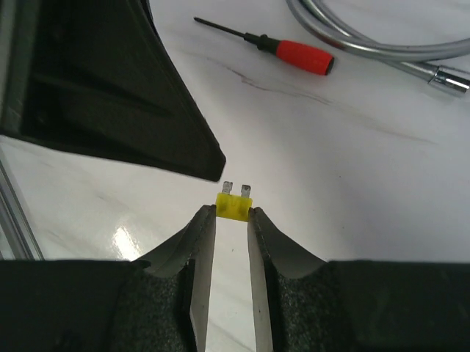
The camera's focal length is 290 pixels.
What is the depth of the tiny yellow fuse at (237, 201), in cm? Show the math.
Actual size: about 1.8 cm
Edges: (216, 198), (251, 204)
Size in the image = sqrt((251 - 216)^2 + (204 - 198)^2) = 36 px
Depth = focal length * actual size / size in the image = 290 * 1.8 / 36 = 14.5 cm
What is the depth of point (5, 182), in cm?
31.6
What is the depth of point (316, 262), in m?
0.078
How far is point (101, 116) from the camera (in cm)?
11.3
